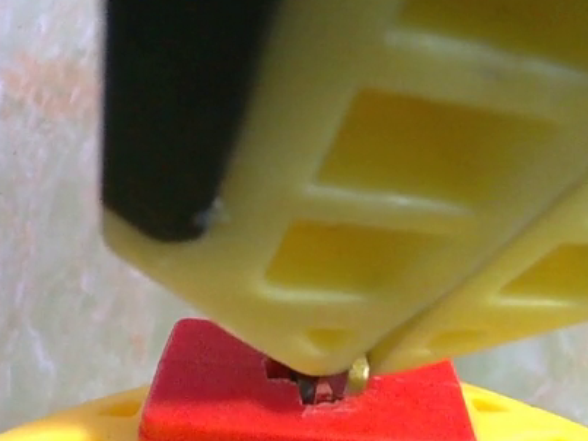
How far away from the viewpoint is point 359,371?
6.5 cm

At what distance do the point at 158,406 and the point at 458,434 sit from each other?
0.115ft

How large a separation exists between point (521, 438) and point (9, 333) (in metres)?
0.366

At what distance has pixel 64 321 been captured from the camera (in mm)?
333

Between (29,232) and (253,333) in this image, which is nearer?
(253,333)

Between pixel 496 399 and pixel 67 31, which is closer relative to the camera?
pixel 496 399

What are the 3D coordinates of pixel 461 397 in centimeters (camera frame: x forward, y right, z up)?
(7.2, 2.1, -2.2)

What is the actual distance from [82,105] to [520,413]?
1.112 ft

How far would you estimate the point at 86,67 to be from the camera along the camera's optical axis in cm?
36.2

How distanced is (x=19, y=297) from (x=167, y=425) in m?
0.343

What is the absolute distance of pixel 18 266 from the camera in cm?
37.3

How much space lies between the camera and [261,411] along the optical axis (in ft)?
0.219

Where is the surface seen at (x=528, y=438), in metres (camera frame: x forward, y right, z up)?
(0.071, 0.029, -0.027)

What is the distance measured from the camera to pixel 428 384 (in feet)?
0.239

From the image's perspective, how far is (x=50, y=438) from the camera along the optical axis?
71 mm

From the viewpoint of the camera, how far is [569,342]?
0.578 feet

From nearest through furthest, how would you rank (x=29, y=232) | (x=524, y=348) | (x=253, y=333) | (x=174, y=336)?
(x=253, y=333), (x=174, y=336), (x=524, y=348), (x=29, y=232)

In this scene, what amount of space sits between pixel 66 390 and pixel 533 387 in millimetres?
249

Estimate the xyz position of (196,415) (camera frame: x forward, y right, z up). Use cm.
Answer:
(6.6, -1.1, -2.2)

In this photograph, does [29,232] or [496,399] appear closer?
[496,399]

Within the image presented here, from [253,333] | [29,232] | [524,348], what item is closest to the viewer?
[253,333]

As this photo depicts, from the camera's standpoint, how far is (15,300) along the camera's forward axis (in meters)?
0.369
